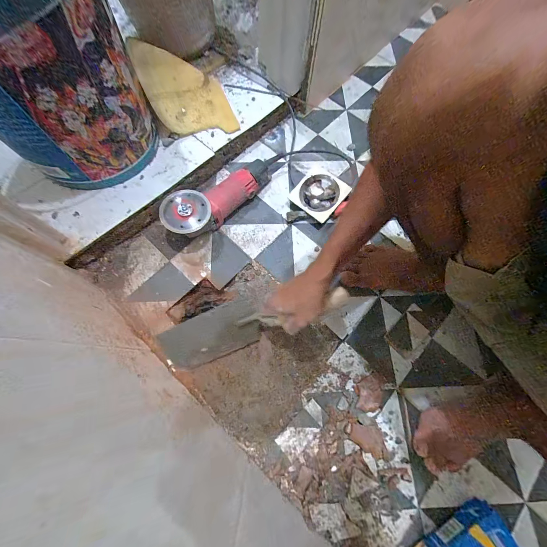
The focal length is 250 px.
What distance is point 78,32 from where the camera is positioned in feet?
1.062

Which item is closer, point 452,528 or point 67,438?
point 67,438

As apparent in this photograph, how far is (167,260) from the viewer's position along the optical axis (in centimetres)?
53.3

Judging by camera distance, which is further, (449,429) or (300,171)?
(300,171)

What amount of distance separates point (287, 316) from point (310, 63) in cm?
57.1

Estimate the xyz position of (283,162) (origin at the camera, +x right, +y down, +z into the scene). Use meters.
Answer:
(0.026, -0.280, 0.624)

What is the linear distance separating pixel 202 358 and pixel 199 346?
25mm

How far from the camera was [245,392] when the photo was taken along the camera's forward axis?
463 millimetres

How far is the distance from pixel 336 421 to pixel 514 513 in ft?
1.003

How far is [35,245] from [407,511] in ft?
2.416

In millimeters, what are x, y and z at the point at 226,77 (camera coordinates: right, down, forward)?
(-123, -514, 650)

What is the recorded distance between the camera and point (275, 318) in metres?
0.419

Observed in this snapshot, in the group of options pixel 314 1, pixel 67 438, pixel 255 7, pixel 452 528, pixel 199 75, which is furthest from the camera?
pixel 255 7

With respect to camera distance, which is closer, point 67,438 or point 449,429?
point 67,438

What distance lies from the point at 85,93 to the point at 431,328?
2.338 ft

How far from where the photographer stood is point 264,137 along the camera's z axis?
2.142 ft

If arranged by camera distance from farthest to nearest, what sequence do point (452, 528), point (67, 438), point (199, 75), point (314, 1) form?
point (199, 75) > point (314, 1) > point (452, 528) > point (67, 438)

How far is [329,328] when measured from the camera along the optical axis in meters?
0.498

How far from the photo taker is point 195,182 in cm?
58.1

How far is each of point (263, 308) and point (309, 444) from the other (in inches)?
9.76

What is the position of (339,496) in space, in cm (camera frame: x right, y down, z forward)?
(10.0, 33.8, 37.6)

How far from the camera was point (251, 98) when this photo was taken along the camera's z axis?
24.63 inches

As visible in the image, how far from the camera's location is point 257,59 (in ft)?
2.183
